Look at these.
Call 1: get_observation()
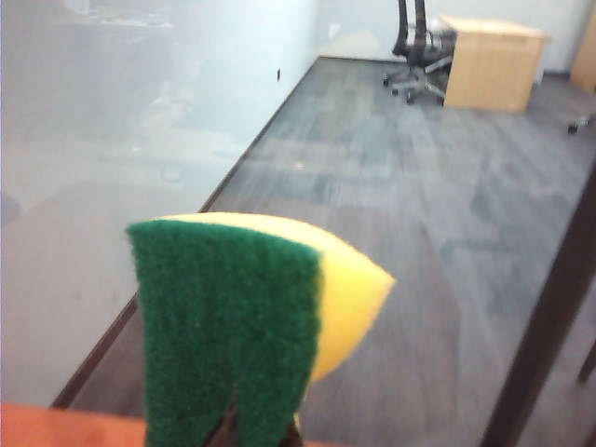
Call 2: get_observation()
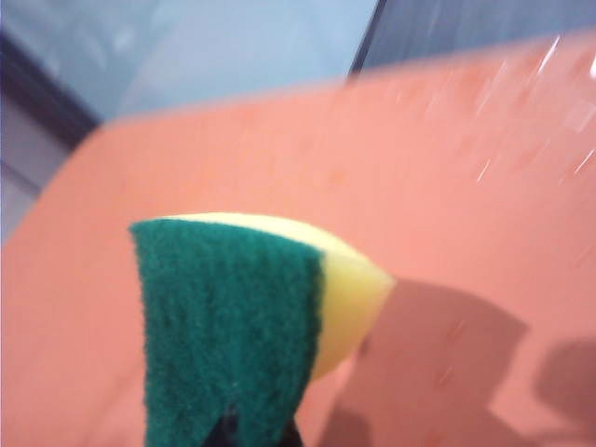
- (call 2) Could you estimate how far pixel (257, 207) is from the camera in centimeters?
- 31.8 cm
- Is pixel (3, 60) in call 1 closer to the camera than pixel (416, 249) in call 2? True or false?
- false
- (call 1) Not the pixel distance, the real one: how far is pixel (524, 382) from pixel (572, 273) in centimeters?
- 13.4 cm
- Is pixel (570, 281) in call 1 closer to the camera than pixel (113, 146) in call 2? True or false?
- true
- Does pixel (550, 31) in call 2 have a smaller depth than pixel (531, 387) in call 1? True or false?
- false
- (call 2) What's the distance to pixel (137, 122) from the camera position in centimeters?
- 50.8 cm
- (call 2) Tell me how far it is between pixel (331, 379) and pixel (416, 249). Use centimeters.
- 8.4 cm
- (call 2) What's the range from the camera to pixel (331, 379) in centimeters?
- 21.3 cm
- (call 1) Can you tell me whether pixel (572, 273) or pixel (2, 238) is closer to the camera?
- pixel (572, 273)
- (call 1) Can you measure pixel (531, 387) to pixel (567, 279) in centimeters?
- 12.8 cm
